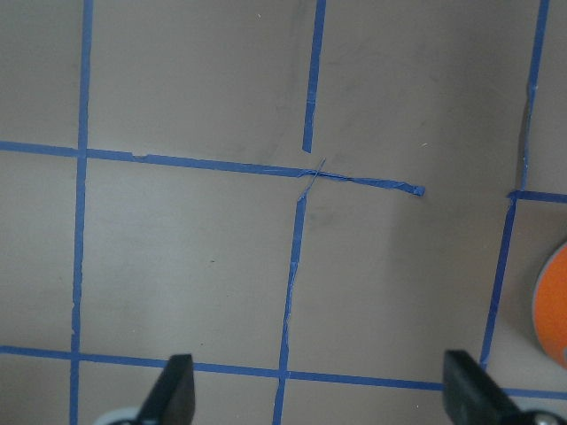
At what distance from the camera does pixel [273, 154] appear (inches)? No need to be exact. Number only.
18
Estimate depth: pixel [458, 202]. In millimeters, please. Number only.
462
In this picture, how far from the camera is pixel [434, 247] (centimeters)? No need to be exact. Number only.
47
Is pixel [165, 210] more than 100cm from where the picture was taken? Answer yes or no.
No
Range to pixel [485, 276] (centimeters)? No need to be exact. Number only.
47
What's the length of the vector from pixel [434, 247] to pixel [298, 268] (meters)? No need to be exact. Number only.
0.16
